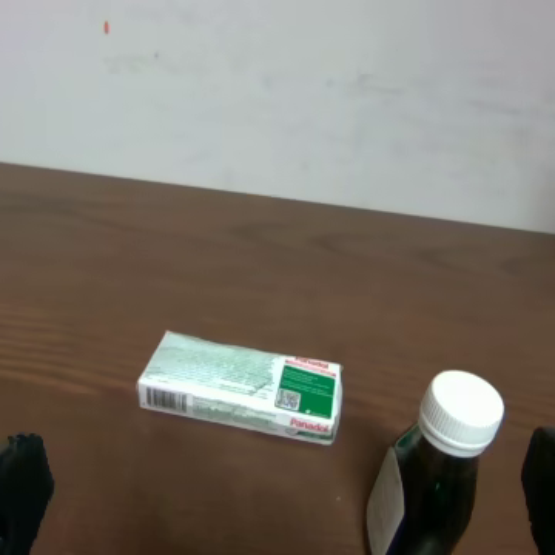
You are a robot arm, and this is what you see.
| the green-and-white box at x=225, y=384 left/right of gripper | left |
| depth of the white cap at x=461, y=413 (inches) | 8 |
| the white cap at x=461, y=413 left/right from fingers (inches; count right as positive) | 3 |
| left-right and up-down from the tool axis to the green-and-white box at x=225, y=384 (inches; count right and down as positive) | -1, 5 |
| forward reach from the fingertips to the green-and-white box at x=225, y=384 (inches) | 7 |
